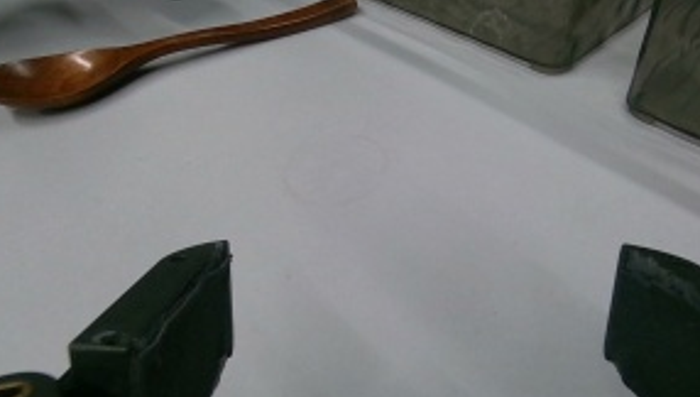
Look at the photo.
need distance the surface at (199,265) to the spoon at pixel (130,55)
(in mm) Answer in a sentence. My estimate is 207 millimetres.
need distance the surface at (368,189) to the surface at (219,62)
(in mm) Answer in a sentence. My estimate is 123 millimetres.
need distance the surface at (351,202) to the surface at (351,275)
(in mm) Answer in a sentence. My estimate is 32 millimetres.
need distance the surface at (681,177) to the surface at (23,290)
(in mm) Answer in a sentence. My estimate is 224 millimetres.
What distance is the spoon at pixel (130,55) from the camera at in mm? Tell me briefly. 258 millimetres, roughly.
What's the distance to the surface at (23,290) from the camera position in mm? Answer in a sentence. It's roughly 181 millimetres from the lens.
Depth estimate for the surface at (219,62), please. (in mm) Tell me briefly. 269 millimetres from the camera.
